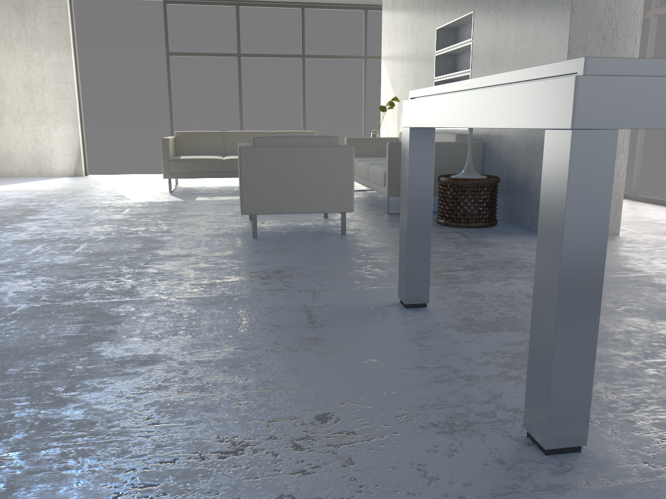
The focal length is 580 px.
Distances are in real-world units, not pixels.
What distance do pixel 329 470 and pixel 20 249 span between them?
2935mm

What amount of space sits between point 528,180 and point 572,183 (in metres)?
3.08

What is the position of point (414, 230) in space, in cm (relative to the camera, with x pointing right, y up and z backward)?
(32, 8, -226)

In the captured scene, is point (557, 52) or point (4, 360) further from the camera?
point (557, 52)

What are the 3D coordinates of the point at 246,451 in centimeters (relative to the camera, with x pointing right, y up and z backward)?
(-20, -46, -131)

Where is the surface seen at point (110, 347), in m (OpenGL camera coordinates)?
(-0.74, -0.33, -1.92)

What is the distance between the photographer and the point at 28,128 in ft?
26.7

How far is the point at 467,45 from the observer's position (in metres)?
5.15

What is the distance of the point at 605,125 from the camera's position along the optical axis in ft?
3.75

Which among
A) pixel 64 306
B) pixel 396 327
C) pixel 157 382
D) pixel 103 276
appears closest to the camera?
pixel 157 382

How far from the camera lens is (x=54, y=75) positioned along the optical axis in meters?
8.06

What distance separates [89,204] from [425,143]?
4165 mm

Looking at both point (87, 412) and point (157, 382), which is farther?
point (157, 382)

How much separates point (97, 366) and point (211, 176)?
189 inches

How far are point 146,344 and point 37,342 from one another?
1.25 ft

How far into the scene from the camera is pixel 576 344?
4.06 ft

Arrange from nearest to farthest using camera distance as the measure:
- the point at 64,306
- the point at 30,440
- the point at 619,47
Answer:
the point at 30,440, the point at 64,306, the point at 619,47

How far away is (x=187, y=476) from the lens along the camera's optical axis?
1.22 metres

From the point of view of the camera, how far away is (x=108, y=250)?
3.42 metres

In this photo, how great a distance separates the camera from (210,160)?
249 inches

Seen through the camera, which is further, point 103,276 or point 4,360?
point 103,276

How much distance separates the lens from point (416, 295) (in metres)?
2.32

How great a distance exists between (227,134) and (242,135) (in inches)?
7.3
